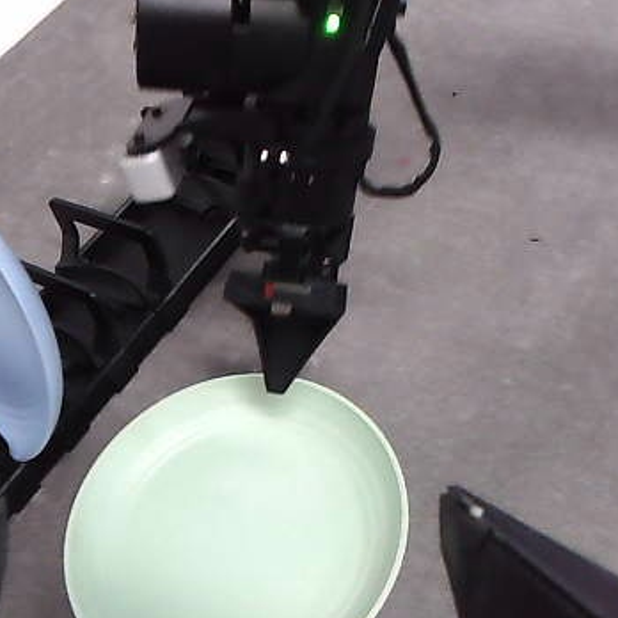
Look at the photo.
Query: the green plate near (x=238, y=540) less than 50 centimeters from the end effector fingertips
Result: Yes
